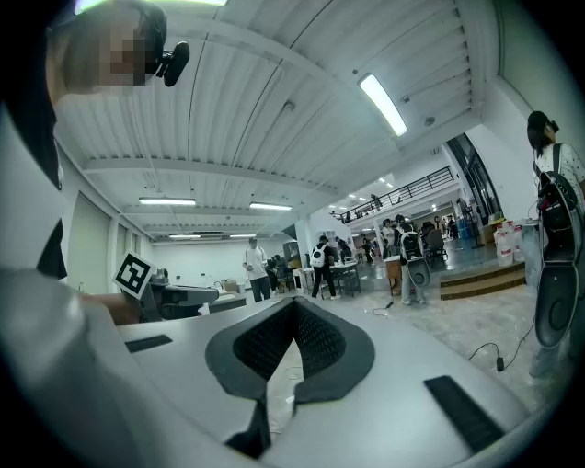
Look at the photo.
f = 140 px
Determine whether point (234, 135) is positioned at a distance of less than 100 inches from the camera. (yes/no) yes
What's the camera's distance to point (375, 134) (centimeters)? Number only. 190.1
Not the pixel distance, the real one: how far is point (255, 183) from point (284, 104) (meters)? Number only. 1.860
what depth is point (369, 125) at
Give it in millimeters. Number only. 1711
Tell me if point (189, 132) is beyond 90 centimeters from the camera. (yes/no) yes
